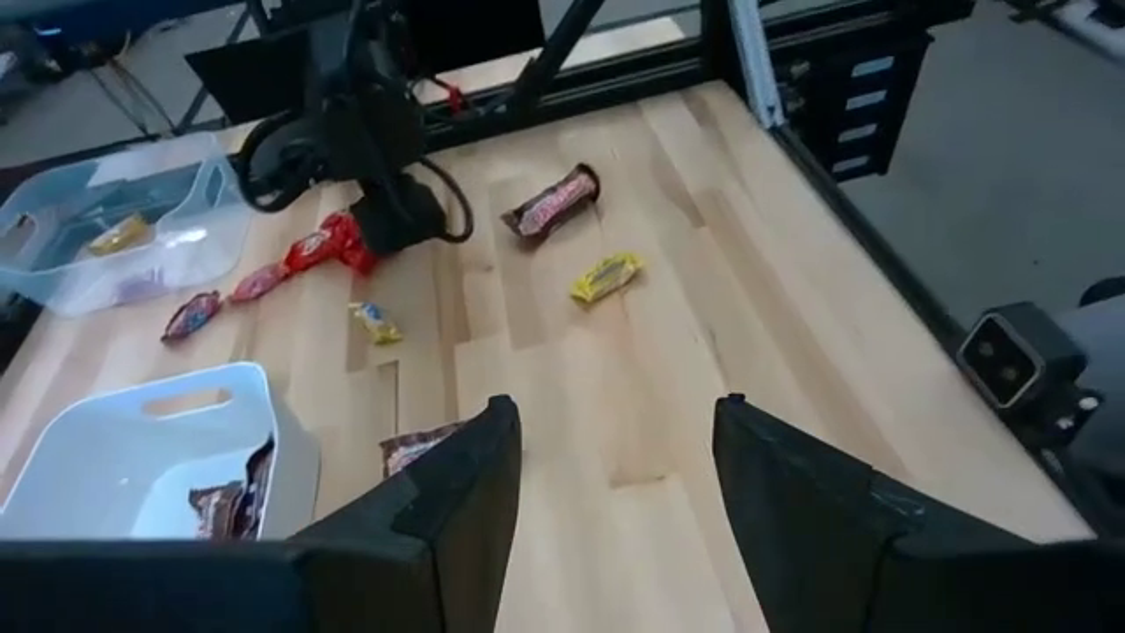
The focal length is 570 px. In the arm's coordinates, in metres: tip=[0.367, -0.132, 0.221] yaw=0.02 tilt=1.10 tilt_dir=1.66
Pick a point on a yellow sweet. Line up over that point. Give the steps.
Yellow sweet: at (605, 278)
Going straight down, the gripper lands: below the image
Error right in the image ≈ -0.009 m
Error up in the image ≈ 0.261 m
Image right, in the arm's axes = (cos(yaw), sin(yaw)) = (cos(0.02), sin(0.02)) = (1.000, 0.020)
Image up, in the arm's axes = (-sin(yaw), cos(yaw)) = (-0.020, 1.000)
Move = error right × image right + error up × image up = -0.009 × (1.000, 0.020) + 0.261 × (-0.020, 1.000) = (-0.014, 0.261) m
New position = tip + move = (0.367, -0.132) + (-0.014, 0.261) = (0.353, 0.129) m
Distance to move = √((-0.014)² + 0.261²) = 0.261 m
Already lined up (within 0.02 m)? 0.261 ≥ 0.02, so no
